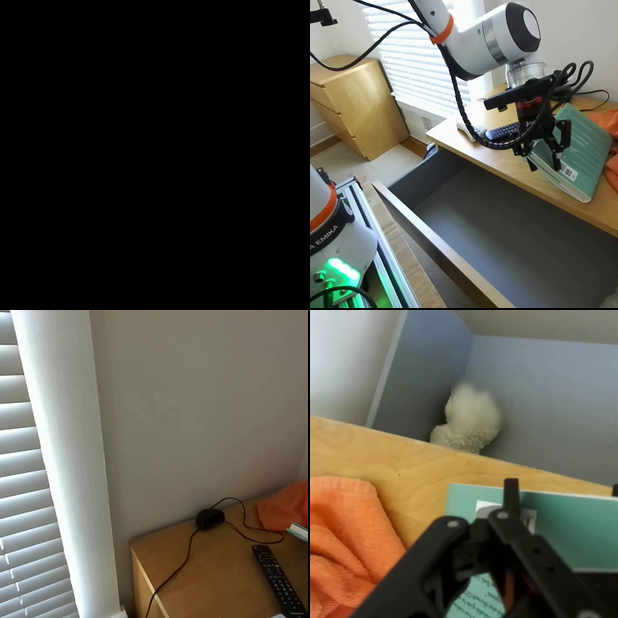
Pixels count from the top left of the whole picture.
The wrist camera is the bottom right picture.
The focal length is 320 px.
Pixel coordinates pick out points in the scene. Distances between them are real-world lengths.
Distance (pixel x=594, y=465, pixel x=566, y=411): 9 cm
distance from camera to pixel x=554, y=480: 22 cm
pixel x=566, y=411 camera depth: 46 cm
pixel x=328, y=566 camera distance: 26 cm
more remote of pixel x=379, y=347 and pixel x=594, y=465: pixel x=379, y=347
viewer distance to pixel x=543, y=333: 47 cm
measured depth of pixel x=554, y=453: 46 cm
